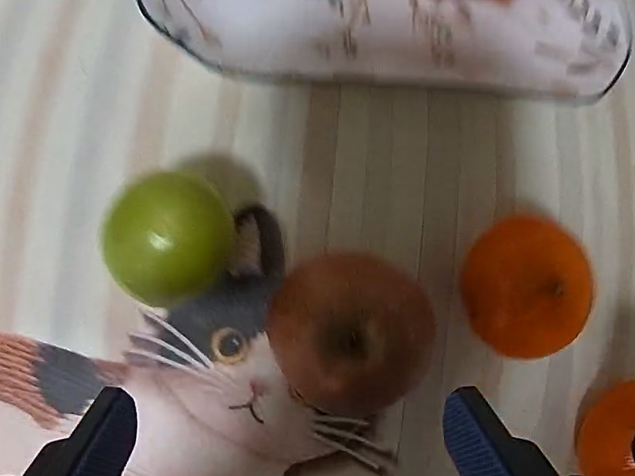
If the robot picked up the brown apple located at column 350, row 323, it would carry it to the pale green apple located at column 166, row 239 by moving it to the left in the frame.
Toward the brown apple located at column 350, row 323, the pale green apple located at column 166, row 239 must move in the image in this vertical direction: down.
